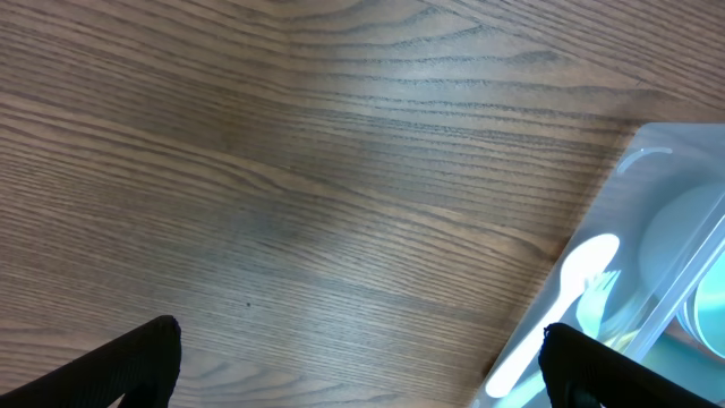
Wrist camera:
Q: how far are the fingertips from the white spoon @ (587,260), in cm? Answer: ~24.4 centimeters
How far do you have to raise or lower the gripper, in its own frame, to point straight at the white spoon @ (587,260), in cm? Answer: down: 8.5 centimeters
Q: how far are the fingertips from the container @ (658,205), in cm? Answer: ~28.1 centimeters
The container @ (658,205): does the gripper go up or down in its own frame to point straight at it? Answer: down
